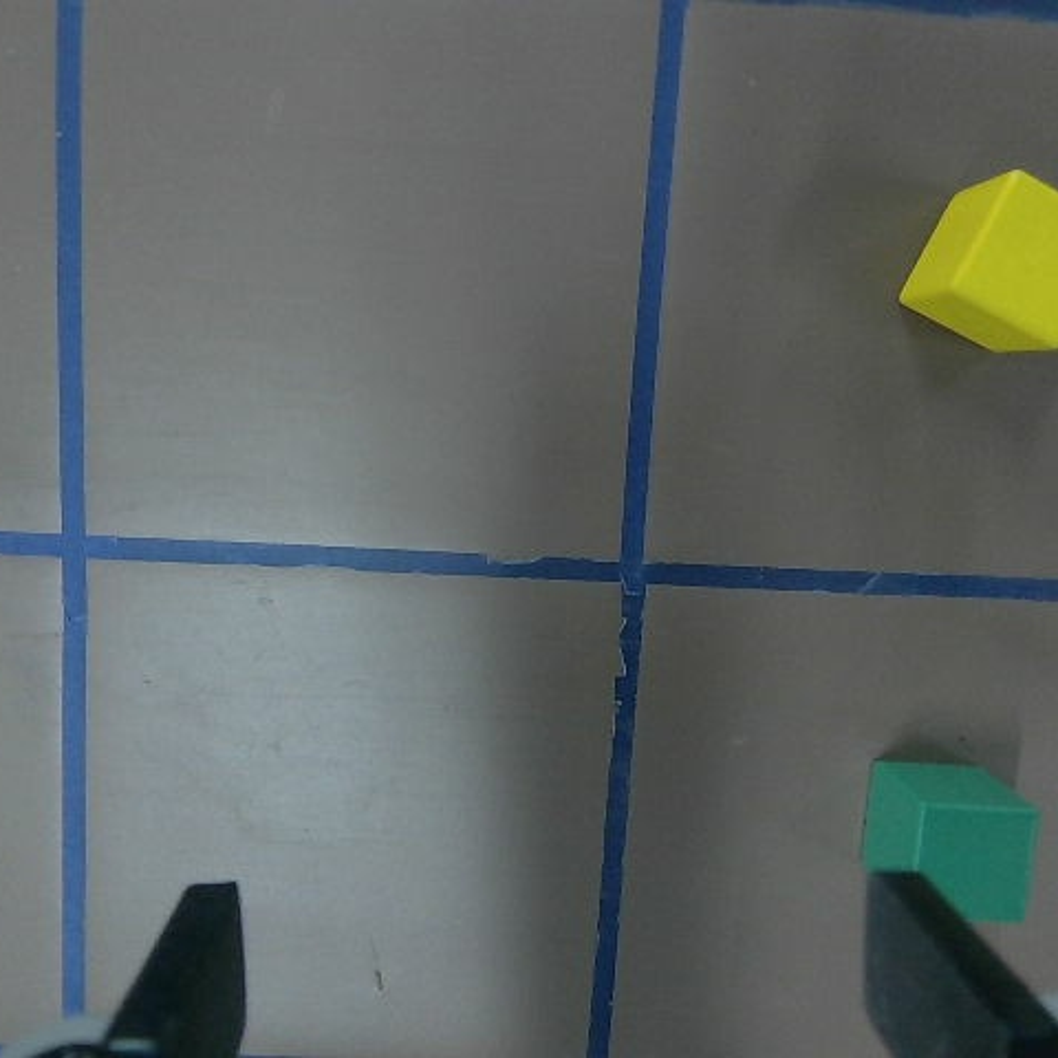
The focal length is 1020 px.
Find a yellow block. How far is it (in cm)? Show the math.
Location: (1017, 258)
Opposite edges: (970, 341), (1053, 191)
Apparent size = sqrt((1053 - 970)**2 + (341 - 191)**2) = 171 px
True size ~ 6.4 cm
Distance from the camera = focal length * true size / apparent size = 1020 * 6.4 / 171 = 38.2 cm
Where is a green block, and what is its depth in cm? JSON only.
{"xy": [948, 825], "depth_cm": 41.1}
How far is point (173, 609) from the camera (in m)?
0.445
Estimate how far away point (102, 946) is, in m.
0.466
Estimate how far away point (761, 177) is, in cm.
42.3
